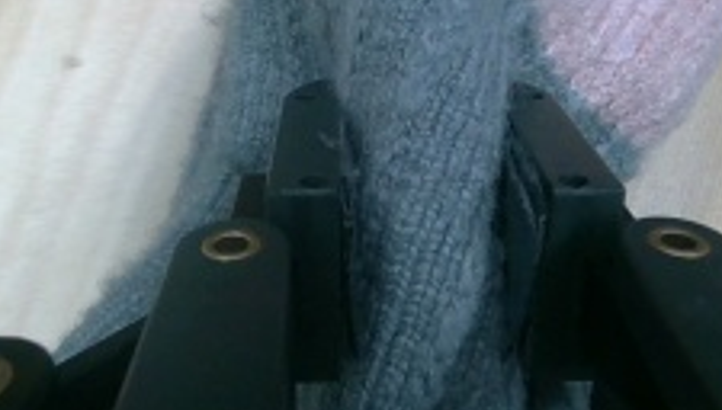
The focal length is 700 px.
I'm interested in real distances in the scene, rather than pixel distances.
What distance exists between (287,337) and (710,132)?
6.46 inches

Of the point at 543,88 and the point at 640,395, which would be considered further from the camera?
the point at 543,88

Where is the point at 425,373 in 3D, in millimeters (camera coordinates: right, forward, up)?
(8, 87, -20)

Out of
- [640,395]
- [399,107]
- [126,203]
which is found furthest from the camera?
[126,203]

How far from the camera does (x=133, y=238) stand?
17.4 cm

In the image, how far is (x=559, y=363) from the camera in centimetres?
8.9

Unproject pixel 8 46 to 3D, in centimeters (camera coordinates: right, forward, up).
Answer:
(-9.5, 18.4, 4.3)

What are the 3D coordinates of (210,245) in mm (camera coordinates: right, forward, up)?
(-17, 77, -4)

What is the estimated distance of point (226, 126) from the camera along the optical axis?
0.407 feet

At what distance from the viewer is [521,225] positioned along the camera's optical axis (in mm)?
87

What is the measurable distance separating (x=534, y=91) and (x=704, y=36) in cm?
3.9

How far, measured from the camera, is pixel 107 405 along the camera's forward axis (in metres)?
0.07

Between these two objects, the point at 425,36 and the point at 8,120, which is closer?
the point at 425,36

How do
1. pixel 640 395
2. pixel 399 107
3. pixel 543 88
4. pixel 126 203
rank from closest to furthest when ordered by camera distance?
1. pixel 640 395
2. pixel 399 107
3. pixel 543 88
4. pixel 126 203

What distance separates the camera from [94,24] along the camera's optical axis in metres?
0.19

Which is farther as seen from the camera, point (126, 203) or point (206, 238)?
point (126, 203)

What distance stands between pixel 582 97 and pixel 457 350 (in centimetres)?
5.2

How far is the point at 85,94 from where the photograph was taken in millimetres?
182

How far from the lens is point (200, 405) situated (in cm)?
5.6

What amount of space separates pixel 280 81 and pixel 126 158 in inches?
3.03

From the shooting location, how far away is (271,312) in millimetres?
66

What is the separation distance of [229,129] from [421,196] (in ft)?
0.15

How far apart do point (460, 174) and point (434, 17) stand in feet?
0.07
